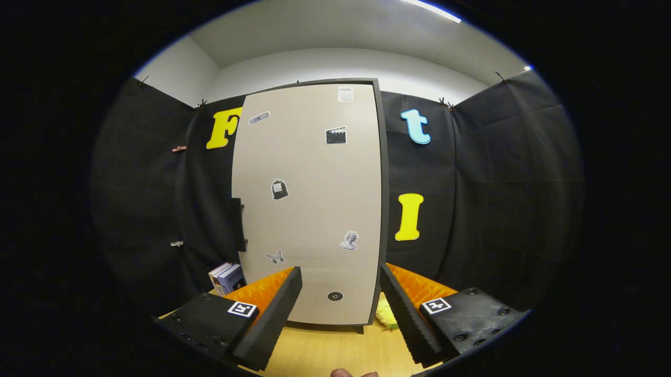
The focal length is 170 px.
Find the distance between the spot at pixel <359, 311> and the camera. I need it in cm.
Looks like 37.4 cm.
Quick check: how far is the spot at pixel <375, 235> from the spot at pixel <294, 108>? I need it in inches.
15.7 in or so.
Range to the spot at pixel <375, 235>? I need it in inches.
Depth: 14.7 in.
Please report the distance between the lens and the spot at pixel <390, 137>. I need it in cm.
Roughly 86.3 cm.
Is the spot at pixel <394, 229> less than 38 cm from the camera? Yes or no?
no
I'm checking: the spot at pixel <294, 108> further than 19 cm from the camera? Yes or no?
yes
